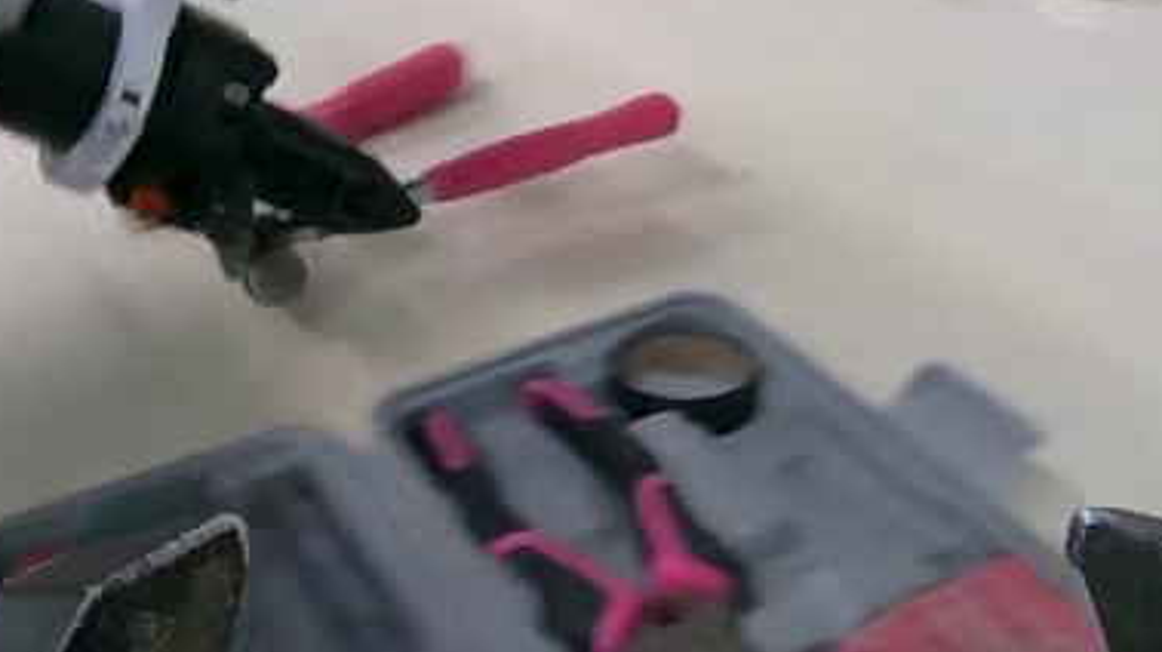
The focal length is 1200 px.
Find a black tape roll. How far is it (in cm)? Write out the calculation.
Location: (683, 370)
Endpoints: (610, 360), (761, 390)
Apparent span = √((761 − 610)² + (390 − 360)²) = 154 px
Actual span ≈ 4.3 cm
Depth = focal length × actual span / apparent span = 1200 × 4.3 / 154 = 33.5 cm
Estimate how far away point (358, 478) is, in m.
0.31
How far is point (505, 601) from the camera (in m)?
0.27
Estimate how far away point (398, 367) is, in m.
0.37
